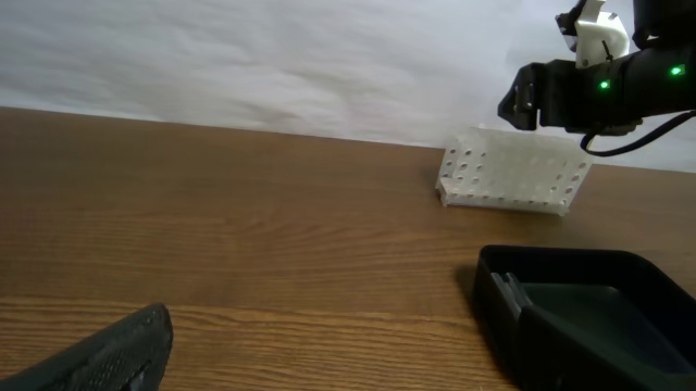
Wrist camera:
How much depth separates the spot at pixel column 549, row 250 from the spot at pixel column 469, row 100? Answer in a sentence.
It's 258 mm deeper.

How much depth separates the spot at pixel column 609, row 326 from the rack seen at column 512, row 175? Answer in a sentence.
It's 142 mm deeper.

How much depth separates the spot at pixel column 585, row 368 from the spot at pixel column 184, row 320? Answer in a sentence.
It's 209 mm deeper.

From the camera, how far is the spot at pixel column 210, row 371? Answer in a sentence.
It's roughly 246 mm from the lens.

What's the range from the camera to the spot at pixel column 632, row 68? Tell me briefly.
Approximately 289 mm.

